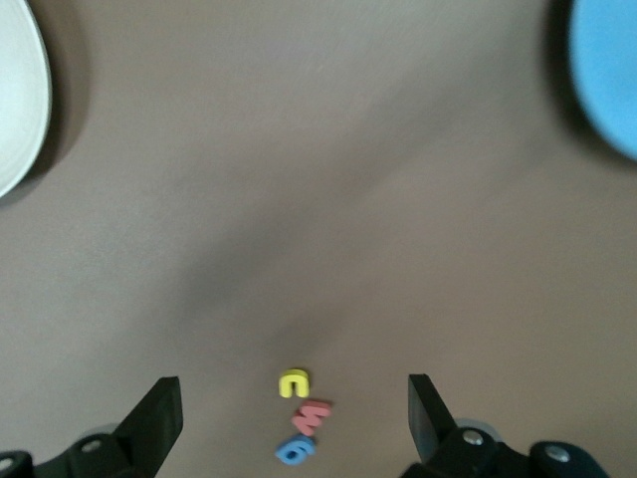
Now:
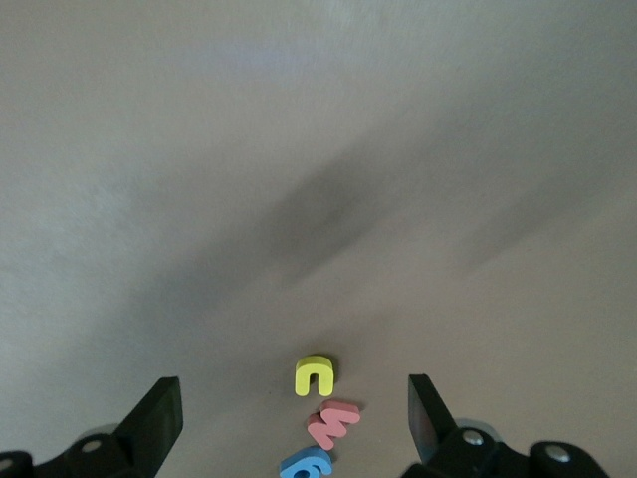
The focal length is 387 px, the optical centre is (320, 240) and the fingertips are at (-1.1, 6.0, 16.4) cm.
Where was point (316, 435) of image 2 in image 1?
[298, 425]
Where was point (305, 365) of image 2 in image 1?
[287, 376]
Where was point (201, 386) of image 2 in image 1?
[201, 384]
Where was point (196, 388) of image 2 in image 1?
[197, 386]
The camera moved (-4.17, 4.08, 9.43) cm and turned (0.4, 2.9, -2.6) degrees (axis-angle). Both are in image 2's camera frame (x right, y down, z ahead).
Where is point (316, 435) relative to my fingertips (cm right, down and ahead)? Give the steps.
Match in image 1: (298, 425)
Lens distortion: small
Corrected for the turn = (298, 425) rotated by (-0.4, -2.9, 2.6) degrees = (270, 428)
Parallax in x = 270 - 316 = -46 px
Pixels from centre = 270 - 320 = -50 px
Depth = (focal length * move right - pixels from centre * move ahead) / parallax = (387 * (-4.17) - (-50) * 9.43) / (-46) = (-1613.79 - (-471.5)) / (-46) = -1142.29 / (-46) = 24.8 cm
Right of the camera = (x - centre x) * depth / focal length = (316 - 320) * 24.8 / 387 = -0.3 cm
Down from the camera = (y - centre y) * depth / focal length = (435 - 240) * 24.8 / 387 = 12.5 cm
From the fingertips = (right, down, depth) - fingertips = (-0.3, 12.5, 24.8) - (-1.1, 6.0, 16.4) = (0.8, 6.5, 8.4) cm
Would closing now pinch that exact spot? no
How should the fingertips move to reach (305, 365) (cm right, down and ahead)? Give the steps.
Match in image 1: (287, 376)
Lens distortion: small
Corrected for the turn = (287, 376) rotated by (-0.4, -2.9, 2.6) degrees = (261, 378)
Parallax in x = 261 - 305 = -44 px
Pixels from centre = 261 - 320 = -59 px
Depth = (focal length * move right - pixels from centre * move ahead) / parallax = (387 * (-4.17) - (-59) * 9.43) / (-44) = (-1613.79 - (-556.37)) / (-44) = -1057.42 / (-44) = 24.0 cm
Right of the camera = (x - centre x) * depth / focal length = (305 - 320) * 24.0 / 387 = -0.9 cm
Down from the camera = (y - centre y) * depth / focal length = (365 - 240) * 24.0 / 387 = 7.8 cm
From the fingertips = (right, down, depth) - fingertips = (-0.9, 7.8, 24.0) - (-1.1, 6.0, 16.4) = (0.2, 1.8, 7.6) cm
Would closing now pinch that exact spot? no
